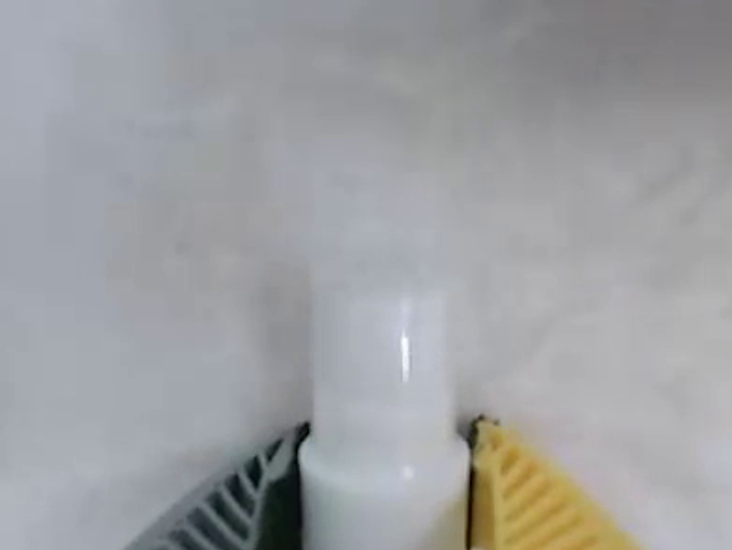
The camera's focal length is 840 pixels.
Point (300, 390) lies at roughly 5 inches from the camera.
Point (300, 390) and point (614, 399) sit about 2 inches from each other.
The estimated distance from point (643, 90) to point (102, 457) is 4 inches.
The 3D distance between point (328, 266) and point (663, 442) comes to 2 inches.
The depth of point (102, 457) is 5 inches.
